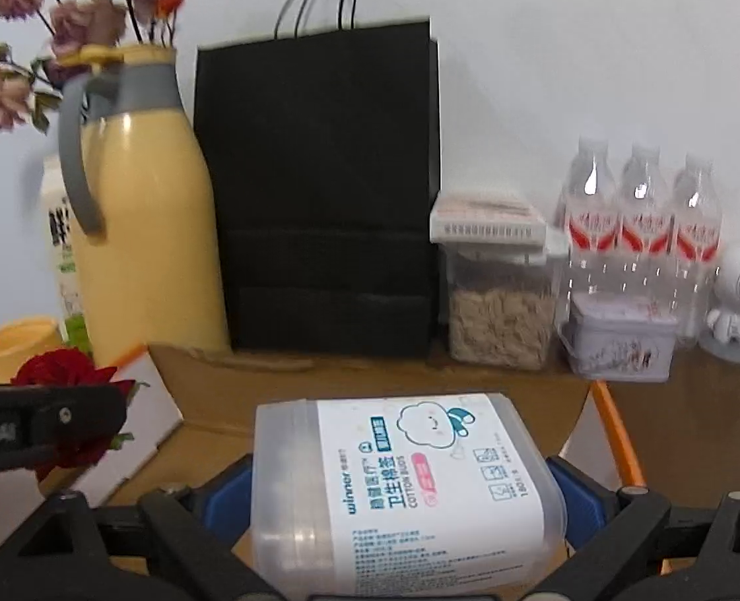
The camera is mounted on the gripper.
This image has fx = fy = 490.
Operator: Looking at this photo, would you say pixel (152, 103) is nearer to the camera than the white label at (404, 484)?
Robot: no
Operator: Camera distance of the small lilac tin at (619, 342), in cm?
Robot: 41.5cm
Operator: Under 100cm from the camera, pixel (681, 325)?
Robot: yes
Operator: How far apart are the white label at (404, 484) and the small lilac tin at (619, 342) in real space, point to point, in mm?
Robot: 385mm
